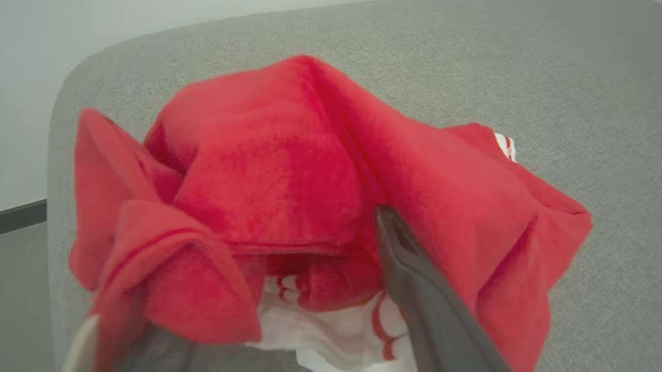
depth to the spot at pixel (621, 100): 26 centimetres
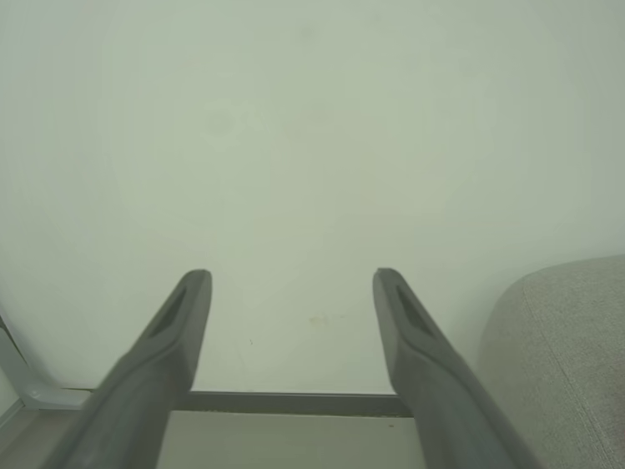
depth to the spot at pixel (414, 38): 48 centimetres
